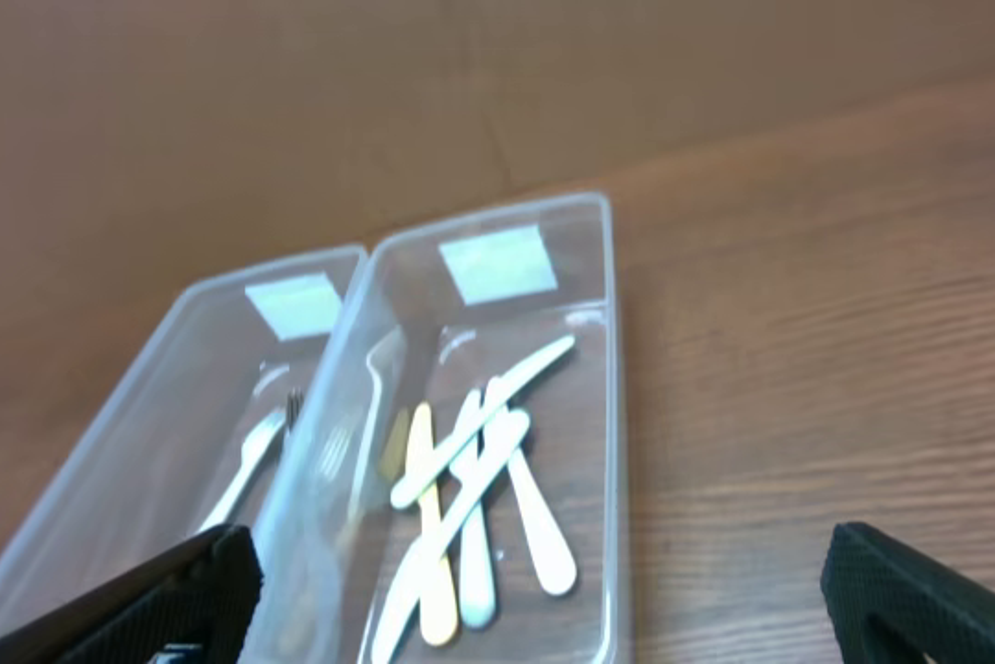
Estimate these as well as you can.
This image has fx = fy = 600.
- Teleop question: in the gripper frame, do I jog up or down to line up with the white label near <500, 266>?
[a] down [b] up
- a
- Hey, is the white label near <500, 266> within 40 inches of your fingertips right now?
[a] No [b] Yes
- b
